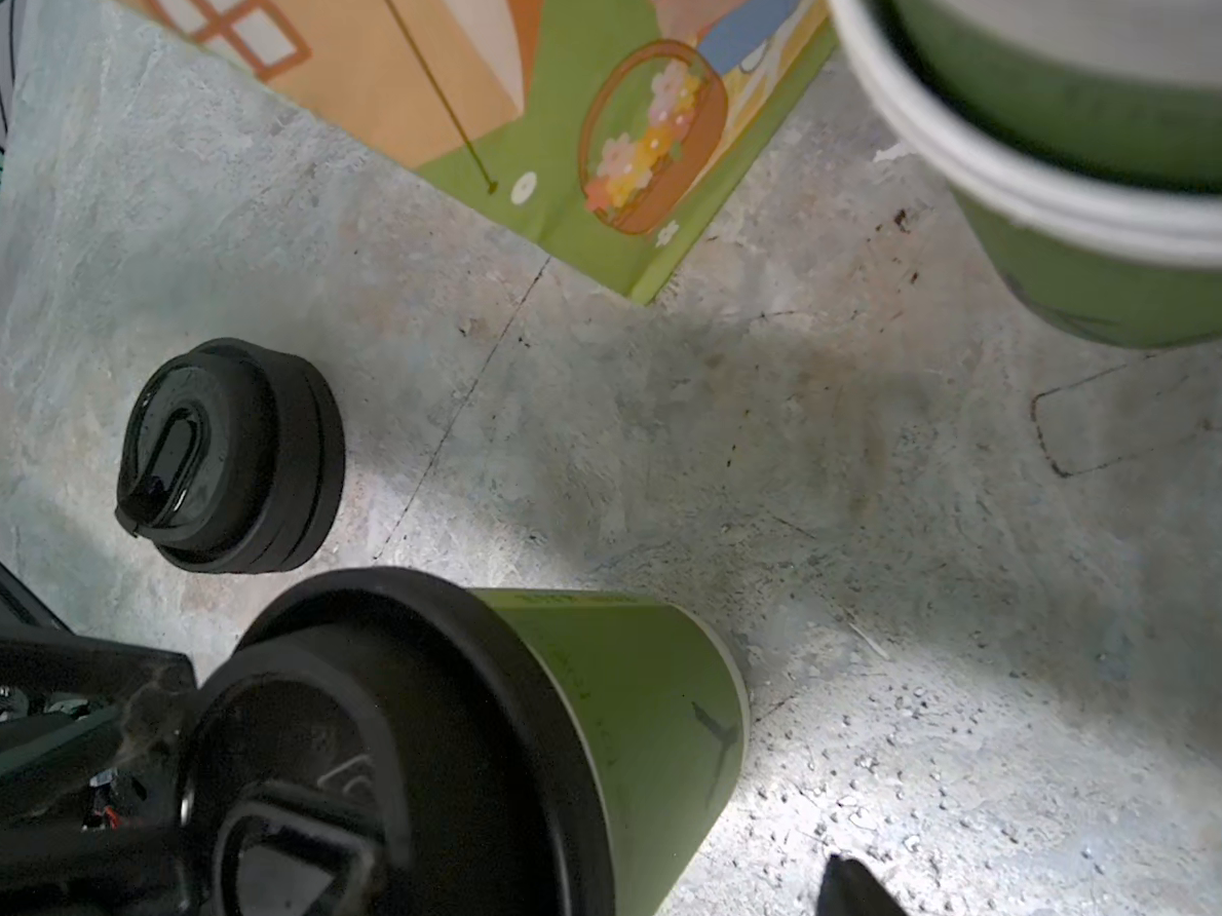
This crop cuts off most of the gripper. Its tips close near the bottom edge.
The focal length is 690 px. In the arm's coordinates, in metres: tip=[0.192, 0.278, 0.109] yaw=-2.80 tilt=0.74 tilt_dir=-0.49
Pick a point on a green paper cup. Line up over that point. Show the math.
Green paper cup: pixel (678, 784)
Where the gripper would land: (599, 896)
Offset right in the image ≈ -0.008 m (measured in the arm's xy plane; from this camera angle, the point appears right of the landing spot)
Offset up in the image ≈ 0.003 m
Image right, in the arm's axes = (cos(yaw), sin(yaw)) = (cos(-2.80), sin(-2.80)) = (-0.942, -0.335)
Image up, in the arm's axes = (-sin(yaw), cos(yaw)) = (0.335, -0.942)
Move = offset right × image right + offset up × image up = -0.008 × (-0.942, -0.335) + 0.003 × (0.335, -0.942) = (0.009, 0.000) m
Target = tip + move = (0.192, 0.278) + (0.009, 0.000) = (0.201, 0.278) m
Distance to move = √(0.009² + 0.000²) = 0.009 m
Lined up before moving (within 0.02 m)? 0.009 < 0.02, so yes
